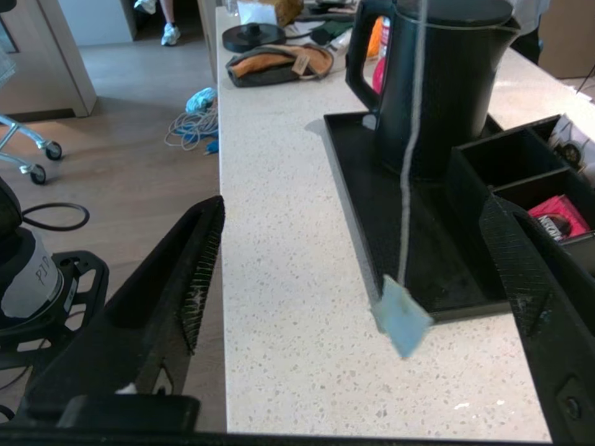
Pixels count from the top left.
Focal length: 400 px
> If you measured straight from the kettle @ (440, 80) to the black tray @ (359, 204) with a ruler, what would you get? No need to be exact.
Best guess: 16 centimeters.
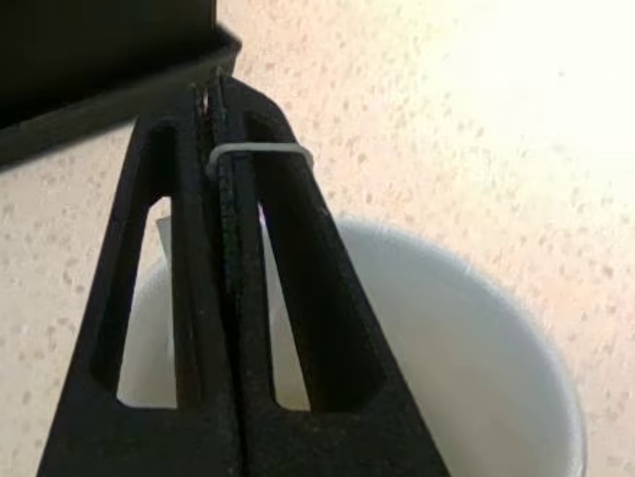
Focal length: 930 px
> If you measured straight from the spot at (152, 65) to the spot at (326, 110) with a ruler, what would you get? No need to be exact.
Best guess: 8 centimeters.
